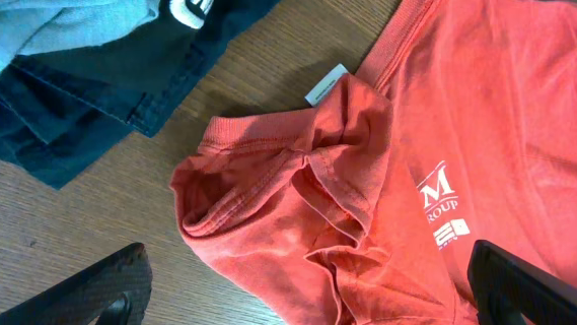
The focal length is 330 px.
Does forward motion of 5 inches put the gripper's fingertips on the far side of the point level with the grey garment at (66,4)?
Yes

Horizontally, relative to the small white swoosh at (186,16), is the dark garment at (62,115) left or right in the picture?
Left

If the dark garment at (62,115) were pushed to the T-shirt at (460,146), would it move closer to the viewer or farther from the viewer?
Farther

